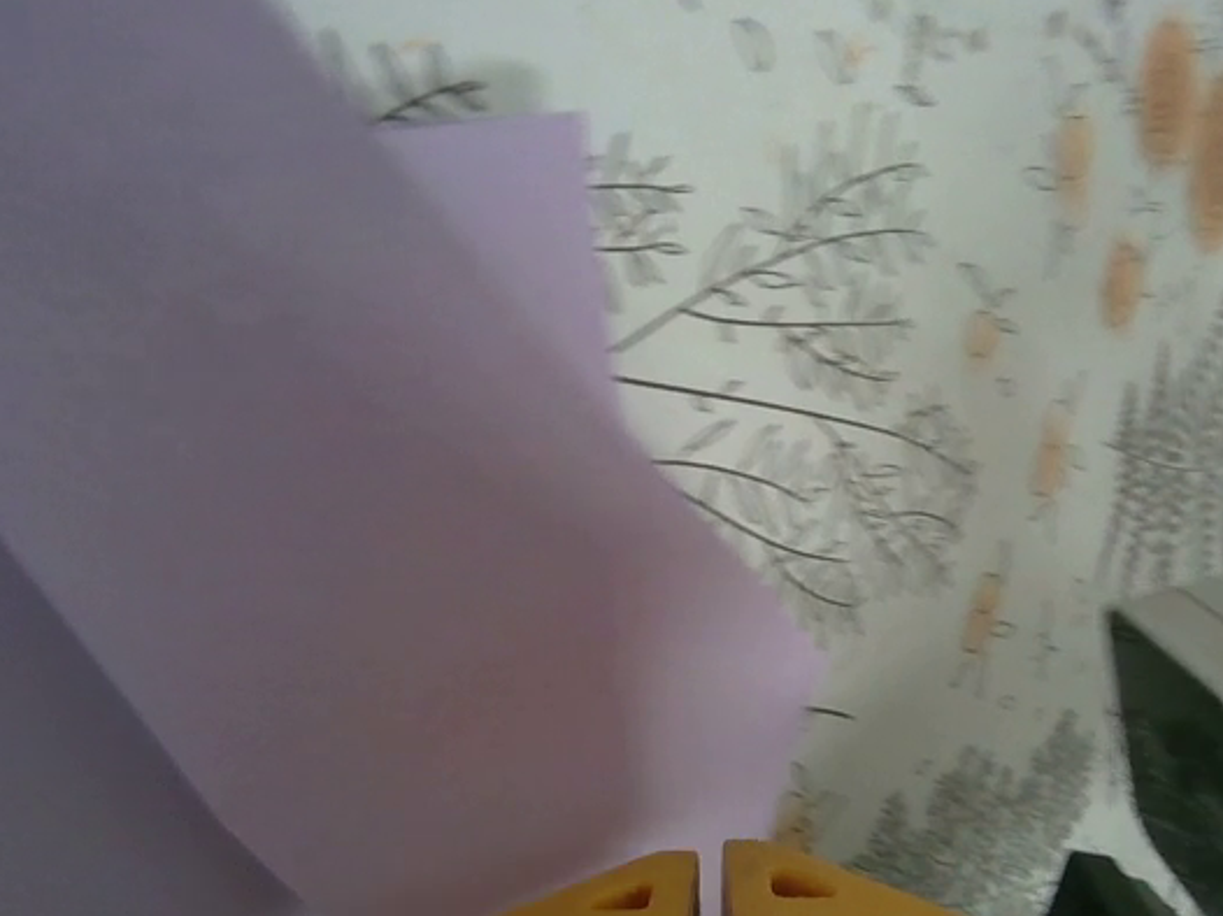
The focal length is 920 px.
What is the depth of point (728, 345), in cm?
11.5
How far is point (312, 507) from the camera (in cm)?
8.2
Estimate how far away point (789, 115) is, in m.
0.11
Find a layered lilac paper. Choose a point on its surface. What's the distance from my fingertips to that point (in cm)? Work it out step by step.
Where the fingertips would meet: pixel (710, 889), depth: about 9.3 cm
Layered lilac paper: pixel (291, 433), depth: about 7.9 cm
Forward = object depth - fingertip depth = 7.9 - 9.3 = -1.4 cm
Right of the fingertips: about -3.7 cm
Down from the fingertips: about -4.5 cm
Total distance = sqrt(forward^2 + right^2 + down^2) = sqrt((-1.4)^2 + (-3.7)^2 + (-4.5)^2) = 6.0 cm
